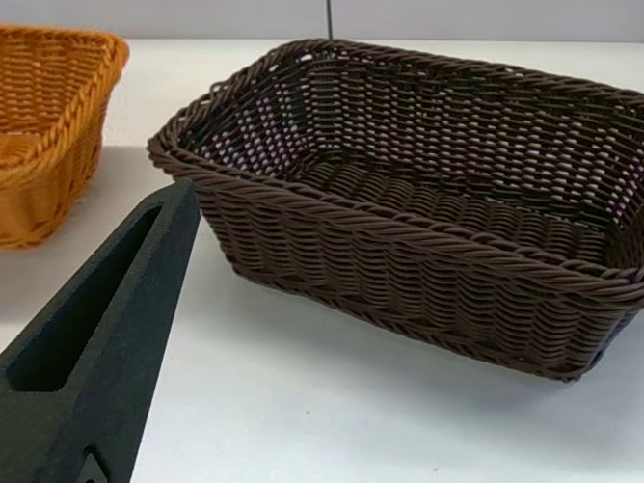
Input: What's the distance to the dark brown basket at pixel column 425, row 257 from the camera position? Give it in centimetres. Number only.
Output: 27.0
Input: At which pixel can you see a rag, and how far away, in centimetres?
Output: Not in the image.
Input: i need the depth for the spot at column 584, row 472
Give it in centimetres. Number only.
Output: 26.3
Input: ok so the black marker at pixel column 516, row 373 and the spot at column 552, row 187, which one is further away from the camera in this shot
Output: Not in the image.
